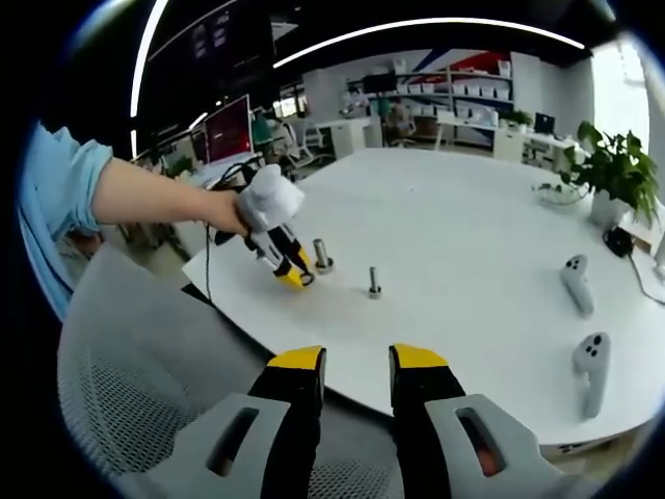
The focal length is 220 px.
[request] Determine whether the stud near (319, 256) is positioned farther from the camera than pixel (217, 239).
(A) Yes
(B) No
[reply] B
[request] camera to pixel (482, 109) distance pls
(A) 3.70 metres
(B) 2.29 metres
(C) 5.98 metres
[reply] A
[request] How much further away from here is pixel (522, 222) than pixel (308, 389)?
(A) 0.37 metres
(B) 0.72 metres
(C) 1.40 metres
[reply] A
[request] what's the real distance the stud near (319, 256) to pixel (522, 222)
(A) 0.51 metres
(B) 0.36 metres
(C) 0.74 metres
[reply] A
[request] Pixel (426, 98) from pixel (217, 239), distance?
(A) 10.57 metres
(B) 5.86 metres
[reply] B
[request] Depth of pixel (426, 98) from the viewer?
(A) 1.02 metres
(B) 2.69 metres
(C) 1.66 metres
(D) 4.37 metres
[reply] D
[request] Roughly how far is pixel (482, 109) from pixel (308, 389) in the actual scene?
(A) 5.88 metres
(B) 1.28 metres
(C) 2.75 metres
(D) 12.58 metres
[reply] A
